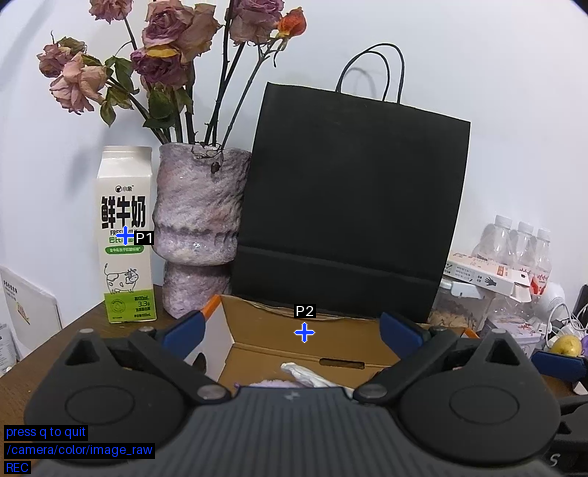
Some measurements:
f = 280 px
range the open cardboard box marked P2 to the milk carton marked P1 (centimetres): 24.9
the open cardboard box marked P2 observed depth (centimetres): 31.3
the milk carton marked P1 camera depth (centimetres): 29.0
